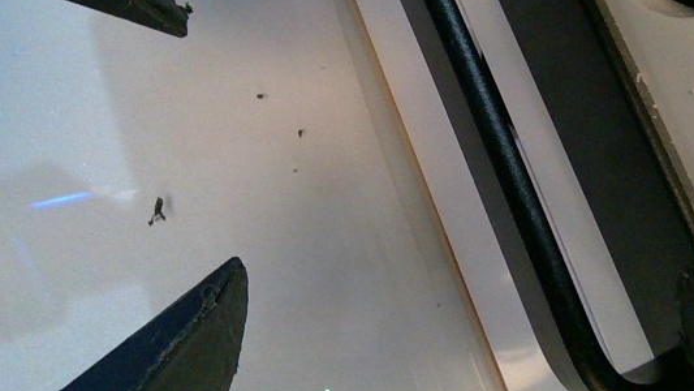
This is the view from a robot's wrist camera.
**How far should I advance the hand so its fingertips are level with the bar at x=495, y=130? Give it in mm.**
18 millimeters

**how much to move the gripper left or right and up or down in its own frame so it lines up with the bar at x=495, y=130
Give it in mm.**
8 millimeters right, then 23 millimeters up

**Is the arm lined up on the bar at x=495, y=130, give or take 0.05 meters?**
yes

